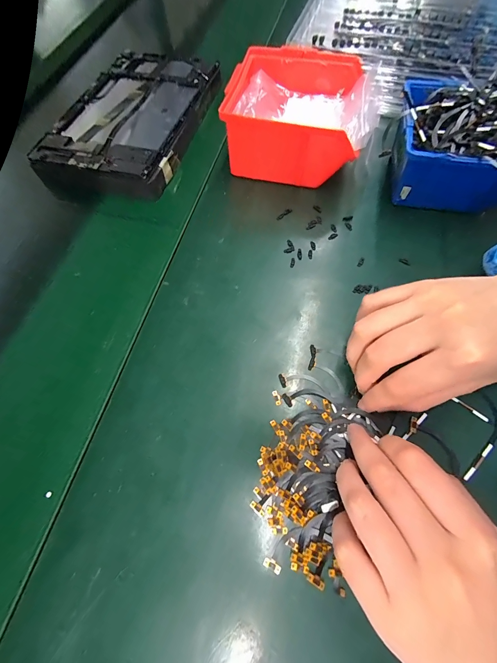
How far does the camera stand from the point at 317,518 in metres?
0.179

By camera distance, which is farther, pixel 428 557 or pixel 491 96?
pixel 491 96

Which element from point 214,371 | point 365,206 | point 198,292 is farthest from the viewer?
point 365,206

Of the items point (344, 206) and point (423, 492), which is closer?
point (423, 492)

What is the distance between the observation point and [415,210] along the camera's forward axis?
0.954ft

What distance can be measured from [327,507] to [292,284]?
17.5 cm

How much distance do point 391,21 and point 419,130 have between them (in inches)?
8.71

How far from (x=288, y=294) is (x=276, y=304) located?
0.015 m

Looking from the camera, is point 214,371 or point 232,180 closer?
point 214,371

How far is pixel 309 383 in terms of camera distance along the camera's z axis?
0.720ft

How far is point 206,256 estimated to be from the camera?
276 millimetres

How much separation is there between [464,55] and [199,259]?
0.376 meters

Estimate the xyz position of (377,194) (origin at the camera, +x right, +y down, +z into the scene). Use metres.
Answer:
(0.135, -0.144, 0.297)

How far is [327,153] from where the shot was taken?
26.5cm

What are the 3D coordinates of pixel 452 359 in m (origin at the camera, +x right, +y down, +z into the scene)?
(0.105, 0.015, 0.147)

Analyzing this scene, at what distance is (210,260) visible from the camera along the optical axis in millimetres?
274

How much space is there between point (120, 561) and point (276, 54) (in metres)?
0.468

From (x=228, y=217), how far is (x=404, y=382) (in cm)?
22.9

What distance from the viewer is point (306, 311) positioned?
24.7 centimetres

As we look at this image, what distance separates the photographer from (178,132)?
333mm

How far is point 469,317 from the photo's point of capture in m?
0.147

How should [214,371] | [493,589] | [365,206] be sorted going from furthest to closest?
1. [365,206]
2. [214,371]
3. [493,589]

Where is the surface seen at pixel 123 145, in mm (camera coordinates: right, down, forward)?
(-140, -208, 317)
